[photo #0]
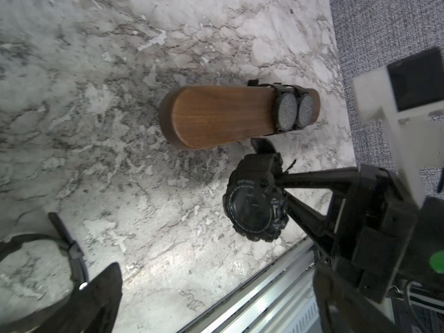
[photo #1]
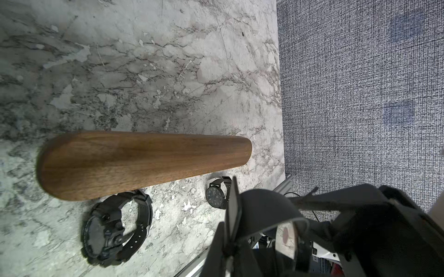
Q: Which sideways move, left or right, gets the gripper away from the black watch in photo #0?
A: Left
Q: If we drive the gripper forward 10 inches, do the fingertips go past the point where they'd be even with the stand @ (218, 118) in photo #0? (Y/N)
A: Y
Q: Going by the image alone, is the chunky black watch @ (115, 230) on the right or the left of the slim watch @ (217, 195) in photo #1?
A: Left
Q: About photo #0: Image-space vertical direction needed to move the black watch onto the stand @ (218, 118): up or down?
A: Up
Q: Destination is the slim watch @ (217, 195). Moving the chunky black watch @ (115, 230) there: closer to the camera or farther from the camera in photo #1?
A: Farther
